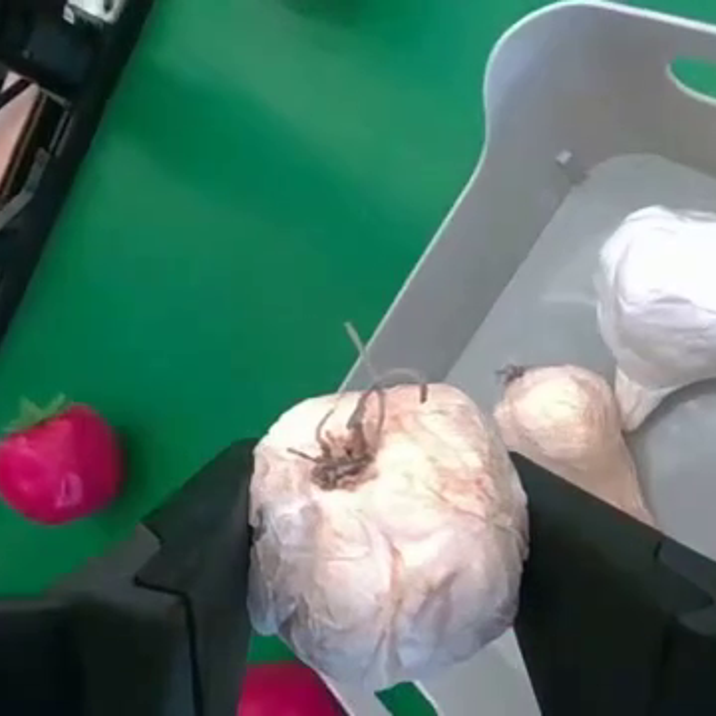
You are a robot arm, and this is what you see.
If the picture were flipped upside down, would the red fruit located at column 283, row 687 be above the red strawberry located at column 58, row 456?

yes

Along the camera's left-right direction, which way would the red fruit located at column 283, row 687 have to move to get closer to the off-white papery garlic bulb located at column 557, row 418: left or right?

right

Is the left half of the image free of the off-white papery garlic bulb?

yes

Towing the red strawberry located at column 58, row 456 and the off-white papery garlic bulb away from the lens together, is the off-white papery garlic bulb the trailing one?

yes

To stop the red strawberry located at column 58, row 456 from being pushed sideways into the red fruit located at column 283, row 687, which side of the red strawberry located at column 58, row 456 should a stopper go on, left or right, as the camera sees it?

right

With image rows numbered from the top starting at zero, is the row number of the red fruit located at column 283, row 687 larger than that of the off-white papery garlic bulb?

yes

